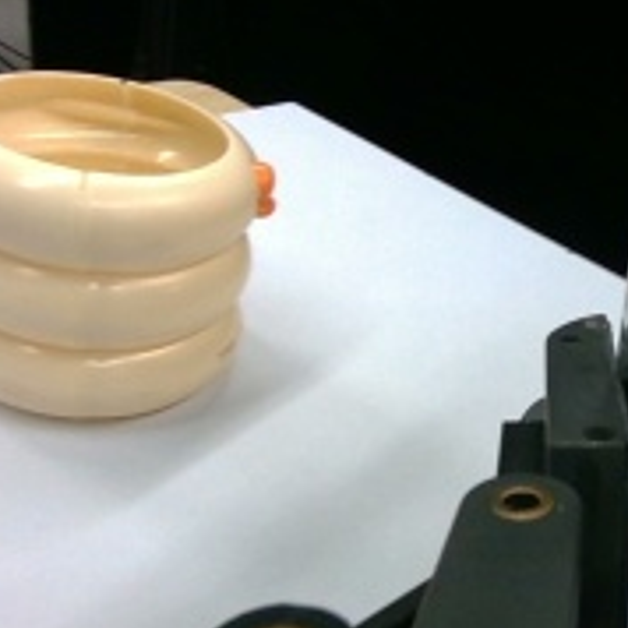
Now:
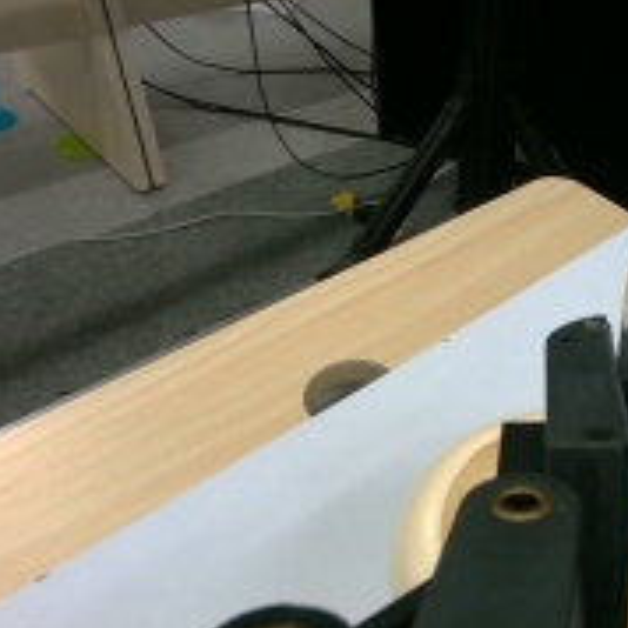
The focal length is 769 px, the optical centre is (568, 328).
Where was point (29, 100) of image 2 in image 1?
out of view
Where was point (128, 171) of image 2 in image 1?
out of view
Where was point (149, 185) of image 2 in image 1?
out of view
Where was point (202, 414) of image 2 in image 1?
out of view
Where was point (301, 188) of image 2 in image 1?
out of view
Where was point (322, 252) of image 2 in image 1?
out of view
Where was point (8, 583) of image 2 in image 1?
out of view
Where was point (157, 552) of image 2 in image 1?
out of view
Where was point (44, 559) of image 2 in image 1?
out of view
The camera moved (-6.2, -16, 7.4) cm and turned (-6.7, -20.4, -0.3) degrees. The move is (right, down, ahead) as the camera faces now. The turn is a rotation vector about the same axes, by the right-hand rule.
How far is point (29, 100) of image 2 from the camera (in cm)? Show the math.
Match in image 1: out of view, so can't triangulate
Estimated depth ≈ 178.9 cm
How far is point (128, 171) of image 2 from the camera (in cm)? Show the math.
Match in image 1: out of view, so can't triangulate
Estimated depth ≈ 158.2 cm
